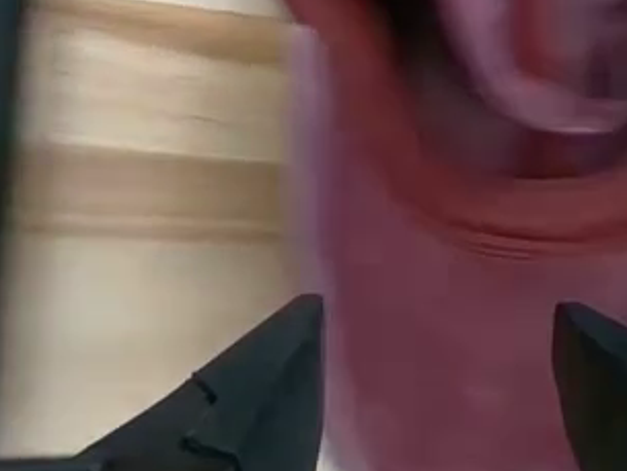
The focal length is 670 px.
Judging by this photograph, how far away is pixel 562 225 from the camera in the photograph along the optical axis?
0.206 metres

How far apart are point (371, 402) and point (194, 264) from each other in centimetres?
6.9

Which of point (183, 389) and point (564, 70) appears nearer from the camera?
point (183, 389)

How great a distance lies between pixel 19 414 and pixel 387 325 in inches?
4.25

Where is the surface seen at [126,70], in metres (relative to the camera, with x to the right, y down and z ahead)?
(-0.056, -0.050, 0.209)

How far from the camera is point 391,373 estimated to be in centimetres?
18.9

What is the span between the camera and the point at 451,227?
0.654 ft

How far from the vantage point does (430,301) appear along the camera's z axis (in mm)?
196

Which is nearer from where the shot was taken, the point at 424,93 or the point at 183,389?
the point at 183,389

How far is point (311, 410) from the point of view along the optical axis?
93 mm

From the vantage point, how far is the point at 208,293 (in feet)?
0.688

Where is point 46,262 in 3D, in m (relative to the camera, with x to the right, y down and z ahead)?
(-0.077, 0.008, 0.203)

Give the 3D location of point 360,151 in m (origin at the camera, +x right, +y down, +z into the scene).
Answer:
(0.012, -0.022, 0.170)

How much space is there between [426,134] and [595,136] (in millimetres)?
59

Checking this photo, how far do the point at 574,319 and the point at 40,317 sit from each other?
16.0 centimetres

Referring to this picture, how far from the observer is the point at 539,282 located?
20.8cm

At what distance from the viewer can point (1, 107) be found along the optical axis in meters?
0.195

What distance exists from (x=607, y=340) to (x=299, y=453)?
4.3 cm

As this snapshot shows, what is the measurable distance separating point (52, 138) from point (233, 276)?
0.067 m

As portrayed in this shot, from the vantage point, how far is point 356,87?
0.166m
